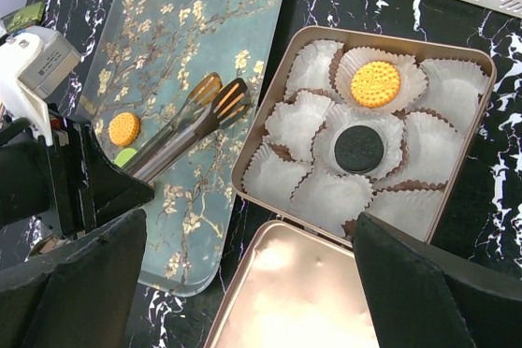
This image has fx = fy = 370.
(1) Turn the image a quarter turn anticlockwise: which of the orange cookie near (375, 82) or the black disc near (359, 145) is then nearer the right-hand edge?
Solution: The black disc.
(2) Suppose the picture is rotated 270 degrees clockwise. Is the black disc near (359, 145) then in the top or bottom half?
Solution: Top.
